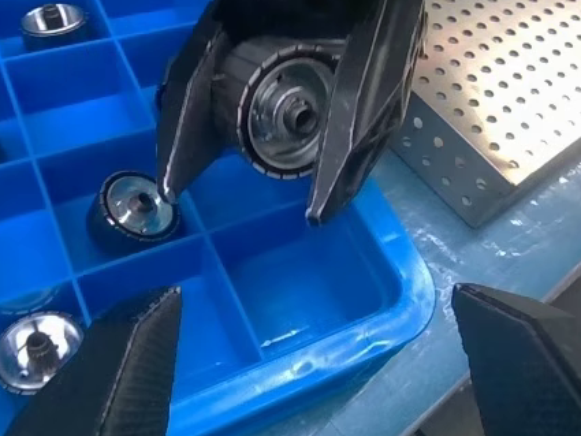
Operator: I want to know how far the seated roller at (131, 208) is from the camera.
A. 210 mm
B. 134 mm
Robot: A
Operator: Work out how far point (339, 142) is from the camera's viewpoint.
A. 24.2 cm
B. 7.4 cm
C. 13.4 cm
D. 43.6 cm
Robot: C
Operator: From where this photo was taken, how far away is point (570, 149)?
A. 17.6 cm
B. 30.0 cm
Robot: B
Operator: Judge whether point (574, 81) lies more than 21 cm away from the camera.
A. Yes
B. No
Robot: A
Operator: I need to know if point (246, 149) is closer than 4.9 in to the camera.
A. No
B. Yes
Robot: A
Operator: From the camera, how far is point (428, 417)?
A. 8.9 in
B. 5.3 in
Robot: A
